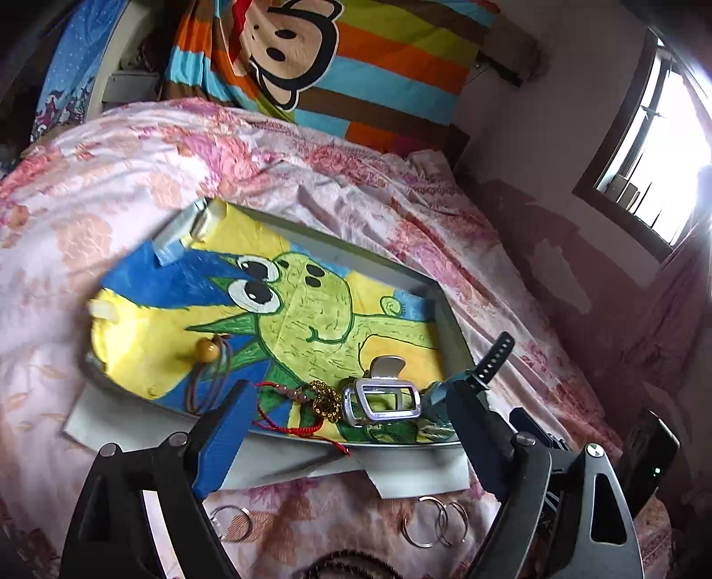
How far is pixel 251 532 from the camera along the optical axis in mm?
138

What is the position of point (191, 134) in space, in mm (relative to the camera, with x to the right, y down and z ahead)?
(-312, -341, 382)

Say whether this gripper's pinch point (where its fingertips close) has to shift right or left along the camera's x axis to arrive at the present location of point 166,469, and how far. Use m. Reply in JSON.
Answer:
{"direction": "left", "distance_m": 0.053}

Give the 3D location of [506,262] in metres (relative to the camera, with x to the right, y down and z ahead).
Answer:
(0.552, -0.171, 0.861)

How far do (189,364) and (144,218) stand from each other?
17.6 cm

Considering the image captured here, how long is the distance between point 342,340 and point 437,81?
60.85 inches

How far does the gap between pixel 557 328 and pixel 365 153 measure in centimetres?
108.0

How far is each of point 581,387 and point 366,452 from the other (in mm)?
696

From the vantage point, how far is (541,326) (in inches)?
26.00

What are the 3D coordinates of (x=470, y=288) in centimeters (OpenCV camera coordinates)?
(29.0, -5.4, 62.6)

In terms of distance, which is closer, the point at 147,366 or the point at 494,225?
the point at 147,366

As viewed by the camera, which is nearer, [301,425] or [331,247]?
[301,425]

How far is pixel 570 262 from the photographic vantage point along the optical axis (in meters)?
0.784

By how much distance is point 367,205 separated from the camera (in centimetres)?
68.6

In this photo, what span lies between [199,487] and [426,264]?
1.852 ft

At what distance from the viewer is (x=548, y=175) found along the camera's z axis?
2.967 feet

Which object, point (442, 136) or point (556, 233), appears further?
point (442, 136)

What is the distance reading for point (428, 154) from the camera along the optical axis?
1.209 metres

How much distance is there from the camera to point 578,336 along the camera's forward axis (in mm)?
707

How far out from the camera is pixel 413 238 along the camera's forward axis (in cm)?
63.7

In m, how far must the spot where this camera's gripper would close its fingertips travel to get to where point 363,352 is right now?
0.146

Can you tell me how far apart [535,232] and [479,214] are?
27.0 centimetres

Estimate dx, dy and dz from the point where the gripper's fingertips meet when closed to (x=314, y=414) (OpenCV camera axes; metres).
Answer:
(-0.029, 0.047, 0.072)

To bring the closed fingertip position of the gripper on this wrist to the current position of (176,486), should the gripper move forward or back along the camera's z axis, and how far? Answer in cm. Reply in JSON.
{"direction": "back", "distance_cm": 8.1}

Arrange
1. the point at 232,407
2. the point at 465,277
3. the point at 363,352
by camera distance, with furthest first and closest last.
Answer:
the point at 465,277, the point at 363,352, the point at 232,407

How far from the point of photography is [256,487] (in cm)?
15.8

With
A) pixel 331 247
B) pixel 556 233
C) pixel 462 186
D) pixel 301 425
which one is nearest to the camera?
pixel 301 425
